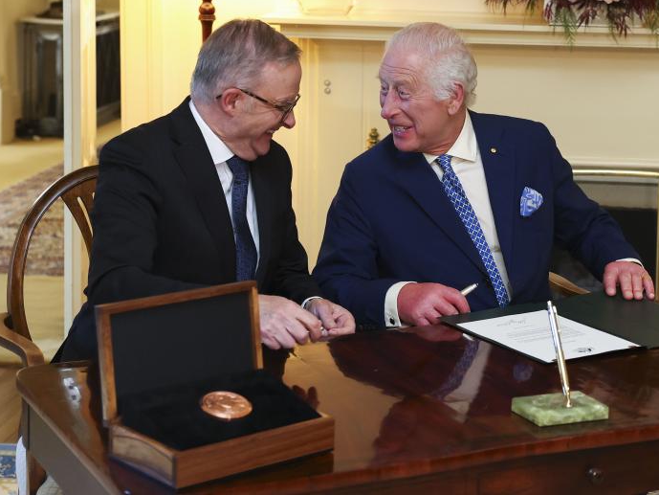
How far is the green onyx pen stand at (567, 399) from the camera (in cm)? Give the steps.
Edges: (547, 302), (608, 418)
Real size parallel to the image plane ≈ 21.3 cm
Size in the image = sqrt((608 - 547)^2 + (418 - 302)^2) = 131 px
Focal length ≈ 1130 px
Depth = focal length * real size / size in the image = 1130 * 21.3 / 131 = 183.7 cm
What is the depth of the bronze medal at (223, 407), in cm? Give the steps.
Edges: (200, 400), (252, 411)
Real size parallel to the image plane ≈ 7.7 cm
Size in the image = sqrt((252 - 200)^2 + (411 - 400)^2) = 53 px
Depth = focal length * real size / size in the image = 1130 * 7.7 / 53 = 164.2 cm
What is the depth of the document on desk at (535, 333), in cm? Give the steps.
Edges: (454, 325), (639, 346)
Real size parallel to the image plane ≈ 37.9 cm
Size in the image = sqrt((639 - 454)^2 + (346 - 325)^2) = 186 px
Depth = focal length * real size / size in the image = 1130 * 37.9 / 186 = 230.3 cm
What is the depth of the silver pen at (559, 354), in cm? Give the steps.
Edges: (550, 301), (569, 407)
Real size parallel to the image plane ≈ 18.2 cm
Size in the image = sqrt((569 - 550)^2 + (407 - 301)^2) = 108 px
Depth = focal length * real size / size in the image = 1130 * 18.2 / 108 = 190.4 cm
